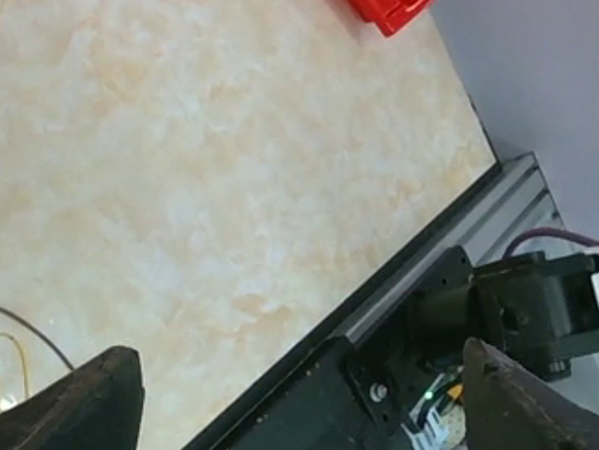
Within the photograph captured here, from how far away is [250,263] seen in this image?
0.49 meters

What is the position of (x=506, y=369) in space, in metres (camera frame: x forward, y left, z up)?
(0.124, -0.036, -0.025)

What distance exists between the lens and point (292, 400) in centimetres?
48.0

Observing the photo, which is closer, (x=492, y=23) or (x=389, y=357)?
(x=389, y=357)

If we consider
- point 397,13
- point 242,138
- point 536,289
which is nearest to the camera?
point 536,289

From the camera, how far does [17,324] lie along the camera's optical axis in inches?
14.41

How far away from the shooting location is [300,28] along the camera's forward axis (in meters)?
0.58

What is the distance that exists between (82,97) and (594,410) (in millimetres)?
626

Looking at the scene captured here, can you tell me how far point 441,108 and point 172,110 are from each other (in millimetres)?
321

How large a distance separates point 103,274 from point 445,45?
53.1cm

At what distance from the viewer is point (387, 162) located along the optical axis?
622 millimetres

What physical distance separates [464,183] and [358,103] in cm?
15.3

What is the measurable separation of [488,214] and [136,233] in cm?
39.9

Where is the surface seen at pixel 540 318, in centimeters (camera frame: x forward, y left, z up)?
(47.1, -15.7, -6.1)

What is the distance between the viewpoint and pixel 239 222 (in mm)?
488

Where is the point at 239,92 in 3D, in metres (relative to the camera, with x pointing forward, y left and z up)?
(0.517, 0.043, 0.093)

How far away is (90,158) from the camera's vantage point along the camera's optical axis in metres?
0.42

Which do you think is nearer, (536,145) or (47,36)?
(47,36)

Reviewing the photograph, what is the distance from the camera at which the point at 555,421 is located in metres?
0.10

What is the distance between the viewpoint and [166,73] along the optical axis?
475 mm

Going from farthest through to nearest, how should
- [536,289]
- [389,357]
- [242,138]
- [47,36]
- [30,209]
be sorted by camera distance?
[389,357] > [242,138] > [536,289] > [47,36] > [30,209]

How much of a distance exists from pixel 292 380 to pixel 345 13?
1.052 feet

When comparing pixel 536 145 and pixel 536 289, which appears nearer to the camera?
pixel 536 289
